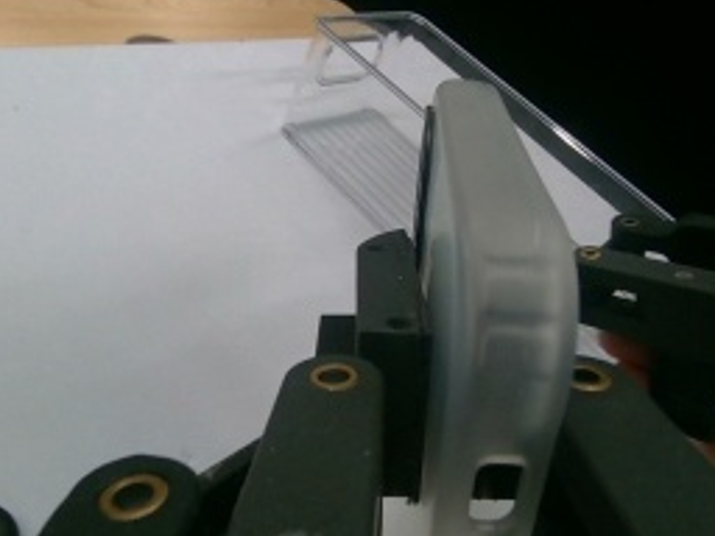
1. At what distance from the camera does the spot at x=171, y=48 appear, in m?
0.39 meters
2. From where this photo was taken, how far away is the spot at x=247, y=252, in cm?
29 centimeters
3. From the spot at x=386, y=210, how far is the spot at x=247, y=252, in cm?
10 centimeters
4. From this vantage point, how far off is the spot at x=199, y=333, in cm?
25 centimeters
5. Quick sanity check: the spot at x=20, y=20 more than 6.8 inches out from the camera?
Yes
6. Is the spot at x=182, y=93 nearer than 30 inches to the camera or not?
Yes
